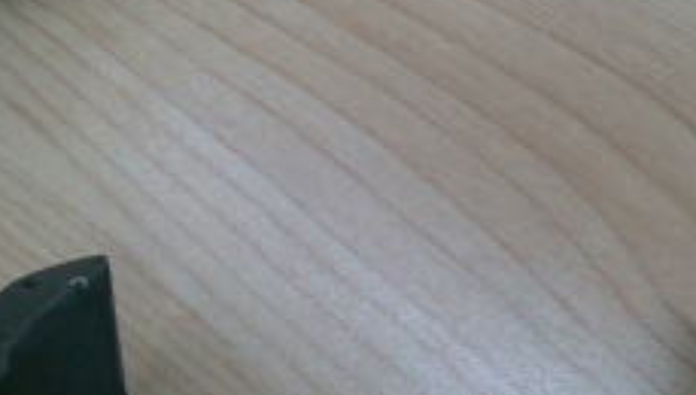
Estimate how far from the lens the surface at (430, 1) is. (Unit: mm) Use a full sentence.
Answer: Relative to the camera, the surface at (430, 1) sits at a depth of 138 mm.
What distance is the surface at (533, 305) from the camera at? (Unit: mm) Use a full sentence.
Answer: In camera coordinates, the surface at (533, 305) has a depth of 103 mm.
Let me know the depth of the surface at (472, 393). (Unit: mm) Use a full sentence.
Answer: Seen from the camera, the surface at (472, 393) lies at a depth of 96 mm.
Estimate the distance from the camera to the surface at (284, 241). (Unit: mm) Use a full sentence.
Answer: Along the camera's viewing axis, the surface at (284, 241) is 111 mm out.
